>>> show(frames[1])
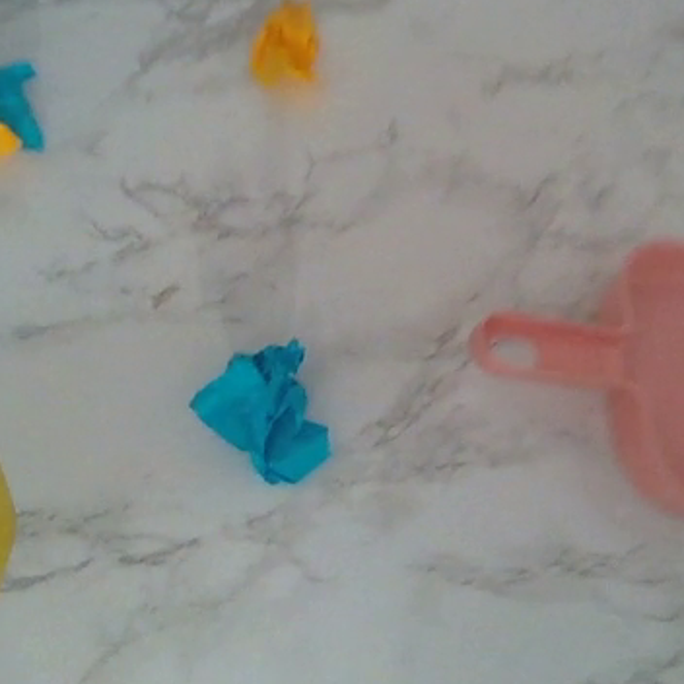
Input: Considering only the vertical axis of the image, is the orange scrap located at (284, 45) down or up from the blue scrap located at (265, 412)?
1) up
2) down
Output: 1
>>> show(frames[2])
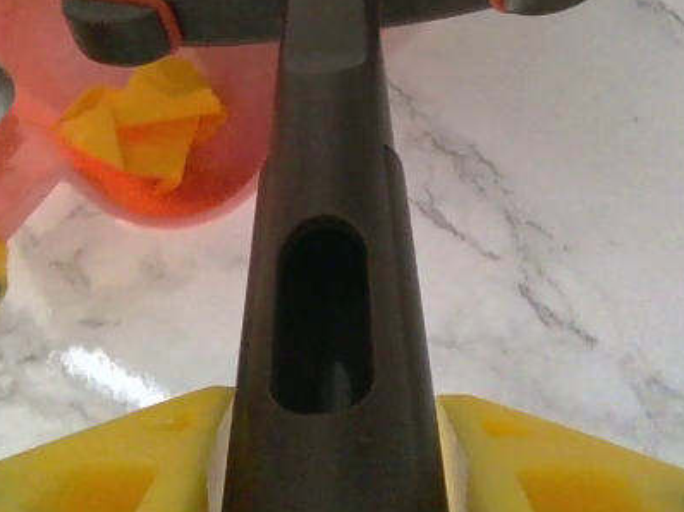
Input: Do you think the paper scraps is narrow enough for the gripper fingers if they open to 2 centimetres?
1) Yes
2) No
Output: 2
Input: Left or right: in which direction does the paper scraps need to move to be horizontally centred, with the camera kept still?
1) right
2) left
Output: 1
